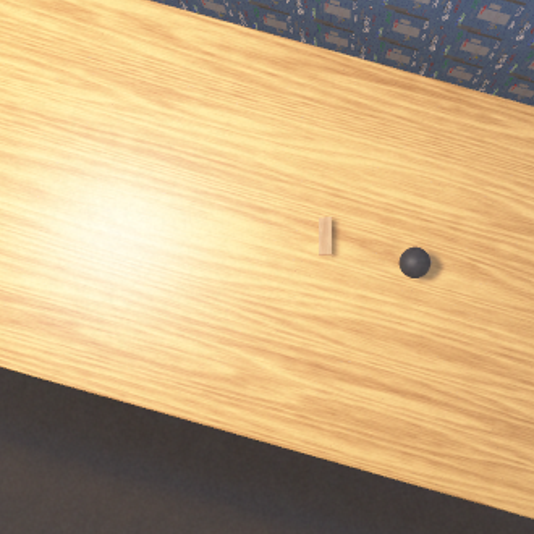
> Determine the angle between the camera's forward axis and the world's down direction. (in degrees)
6 deg
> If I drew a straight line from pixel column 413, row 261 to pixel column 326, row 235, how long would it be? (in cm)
16.5 cm
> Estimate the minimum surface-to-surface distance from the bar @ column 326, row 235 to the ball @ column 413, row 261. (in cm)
12.2 cm
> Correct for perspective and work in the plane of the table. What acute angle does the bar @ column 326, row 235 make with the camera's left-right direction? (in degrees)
89 deg
